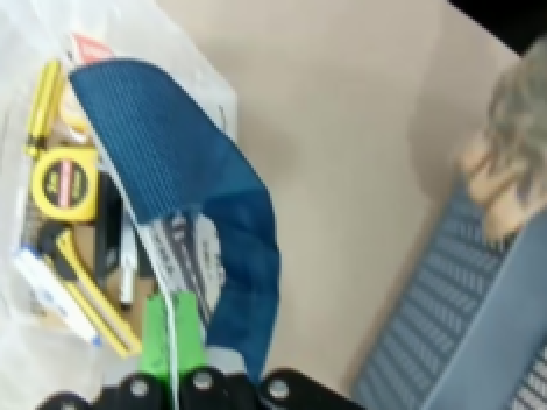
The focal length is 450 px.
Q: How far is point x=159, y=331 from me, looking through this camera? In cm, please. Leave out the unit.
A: 12.3
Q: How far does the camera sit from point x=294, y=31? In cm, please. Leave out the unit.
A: 39.6
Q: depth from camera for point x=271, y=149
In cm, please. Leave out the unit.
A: 39.8
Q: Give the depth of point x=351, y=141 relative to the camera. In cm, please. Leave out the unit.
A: 38.7
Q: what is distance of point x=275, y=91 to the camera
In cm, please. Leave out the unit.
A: 39.8
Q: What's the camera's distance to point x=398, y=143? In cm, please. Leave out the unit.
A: 38.1
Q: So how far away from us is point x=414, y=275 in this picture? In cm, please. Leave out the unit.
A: 38.0
